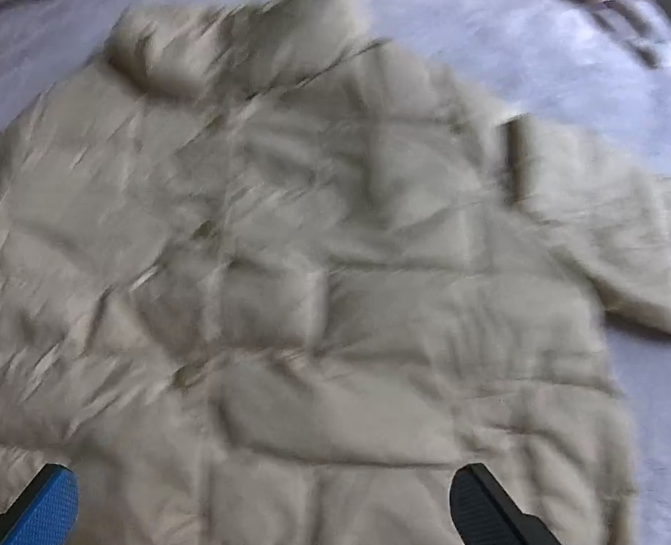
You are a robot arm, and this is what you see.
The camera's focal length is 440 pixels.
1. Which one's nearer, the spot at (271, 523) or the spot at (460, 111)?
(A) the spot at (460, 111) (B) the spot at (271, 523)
(B) the spot at (271, 523)
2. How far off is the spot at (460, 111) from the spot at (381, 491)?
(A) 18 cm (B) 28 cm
(B) 28 cm
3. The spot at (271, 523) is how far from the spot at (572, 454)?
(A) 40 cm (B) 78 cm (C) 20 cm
(C) 20 cm
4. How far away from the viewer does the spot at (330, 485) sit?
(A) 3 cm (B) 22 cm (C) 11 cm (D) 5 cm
(B) 22 cm
